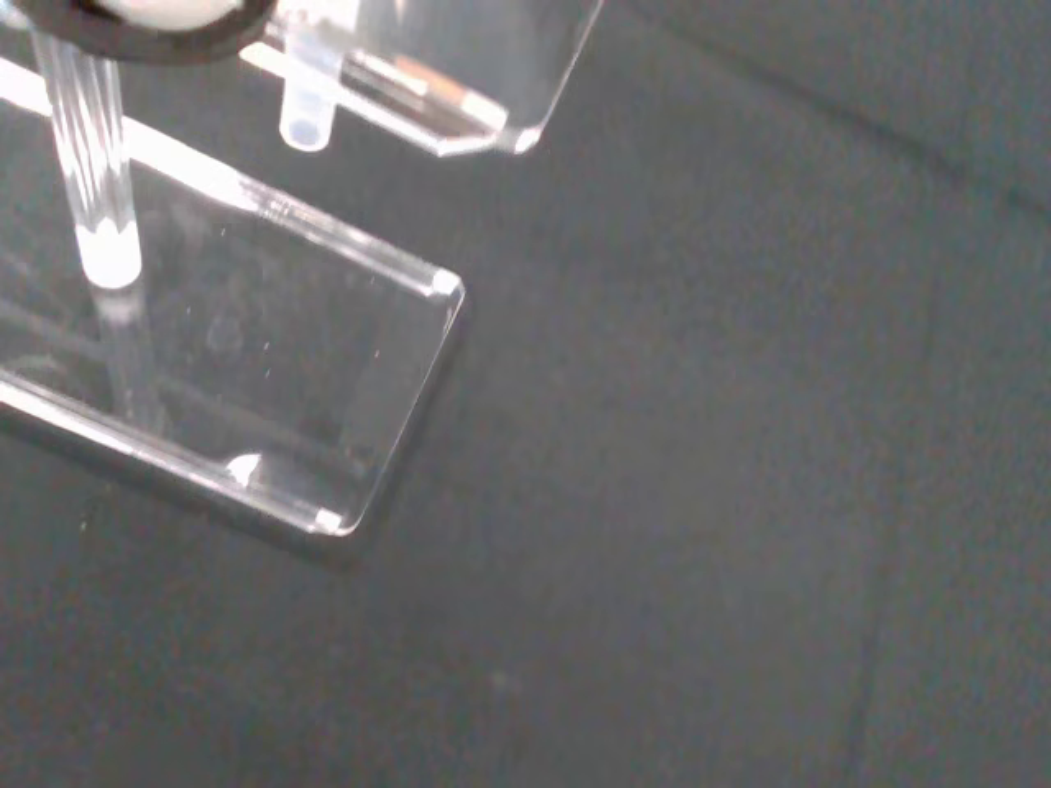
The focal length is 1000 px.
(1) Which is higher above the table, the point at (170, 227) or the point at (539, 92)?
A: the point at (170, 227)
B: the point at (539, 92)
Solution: B
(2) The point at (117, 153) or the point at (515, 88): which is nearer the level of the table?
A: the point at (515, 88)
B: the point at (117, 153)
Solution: B
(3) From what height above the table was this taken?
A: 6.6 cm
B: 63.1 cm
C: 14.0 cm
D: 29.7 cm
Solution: D
